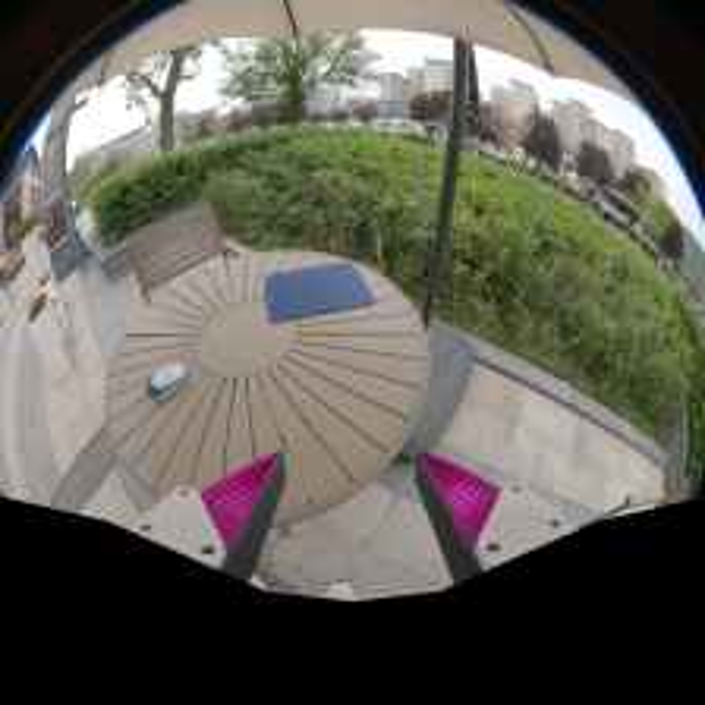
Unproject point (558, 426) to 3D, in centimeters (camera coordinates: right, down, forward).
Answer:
(121.6, 44.4, 123.5)

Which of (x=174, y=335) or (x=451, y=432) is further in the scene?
(x=451, y=432)

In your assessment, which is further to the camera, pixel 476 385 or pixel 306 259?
pixel 476 385

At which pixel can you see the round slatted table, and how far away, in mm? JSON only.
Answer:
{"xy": [269, 394], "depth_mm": 470}

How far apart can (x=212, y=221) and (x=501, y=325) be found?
1.722 m

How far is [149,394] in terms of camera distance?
42.6cm

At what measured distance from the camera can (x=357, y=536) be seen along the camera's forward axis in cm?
91.0

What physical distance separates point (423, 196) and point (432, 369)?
3.639 ft

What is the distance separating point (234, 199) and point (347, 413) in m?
2.624

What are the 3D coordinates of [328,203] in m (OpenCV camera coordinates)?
(-0.185, -1.151, 1.914)

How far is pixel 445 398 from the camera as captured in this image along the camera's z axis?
1.216 m

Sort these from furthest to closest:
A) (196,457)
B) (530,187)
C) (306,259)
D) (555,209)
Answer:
(530,187) → (555,209) → (306,259) → (196,457)

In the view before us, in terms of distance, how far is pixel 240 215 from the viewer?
227.2cm

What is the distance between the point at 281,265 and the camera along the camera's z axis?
2.518 feet

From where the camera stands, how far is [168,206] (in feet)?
8.028

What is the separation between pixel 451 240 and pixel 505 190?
1.898 feet

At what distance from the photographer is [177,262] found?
3.378ft

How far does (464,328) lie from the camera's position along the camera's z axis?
1657 mm

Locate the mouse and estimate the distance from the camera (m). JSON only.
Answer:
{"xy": [168, 382], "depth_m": 0.445}
